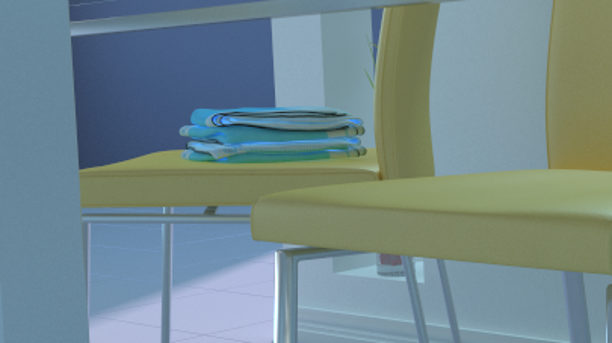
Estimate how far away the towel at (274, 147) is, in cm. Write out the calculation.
Edges: (187, 150), (363, 147)
Real span ≈ 22.7 cm
Span in pixels = sqrt((363 - 187)^2 + (150 - 147)^2) = 176 px
Focal length ≈ 1340 px
Depth = focal length * real span / span in pixels = 1340 * 22.7 / 176 = 172.8 cm
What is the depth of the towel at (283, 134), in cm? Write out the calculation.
Edges: (180, 134), (360, 134)
Real span ≈ 23.3 cm
Span in pixels = 360 - 180 = 180 px
Depth = focal length * real span / span in pixels = 1340 * 23.3 / 180 = 173.5 cm
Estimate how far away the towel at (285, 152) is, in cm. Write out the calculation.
Edges: (184, 152), (365, 148)
Real span ≈ 23.6 cm
Span in pixels = sqrt((365 - 184)^2 + (152 - 148)^2) = 181 px
Depth = focal length * real span / span in pixels = 1340 * 23.6 / 181 = 174.7 cm
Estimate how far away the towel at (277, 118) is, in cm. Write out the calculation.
Edges: (191, 119), (359, 119)
Real span ≈ 21.8 cm
Span in pixels = 359 - 191 = 168 px
Depth = focal length * real span / span in pixels = 1340 * 21.8 / 168 = 173.9 cm
